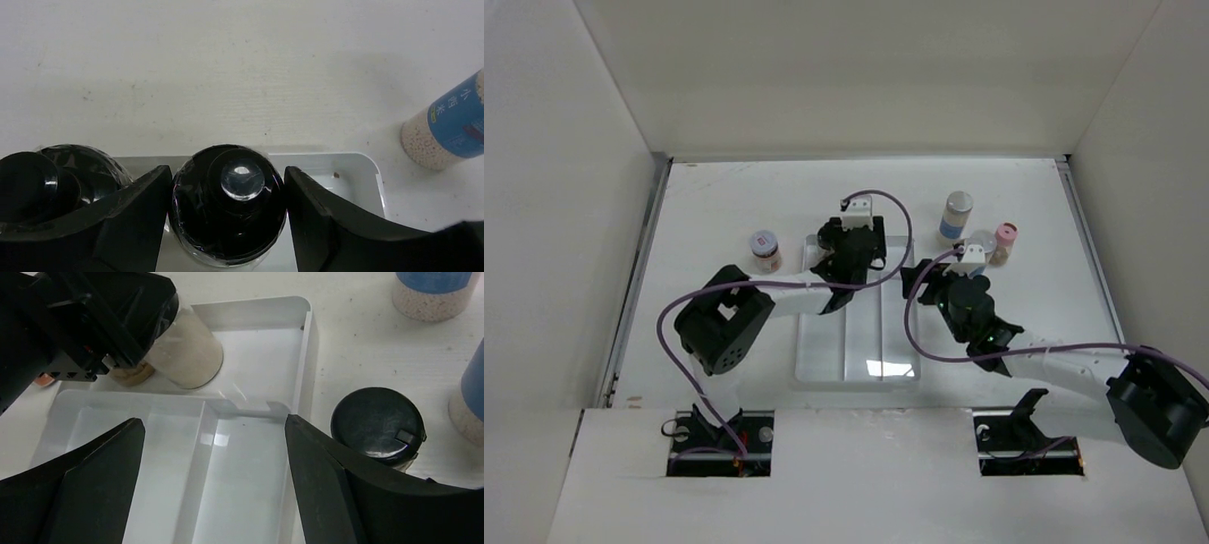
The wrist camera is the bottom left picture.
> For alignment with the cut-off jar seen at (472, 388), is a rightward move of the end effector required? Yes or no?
Yes
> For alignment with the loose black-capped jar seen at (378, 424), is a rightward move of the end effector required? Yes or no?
Yes
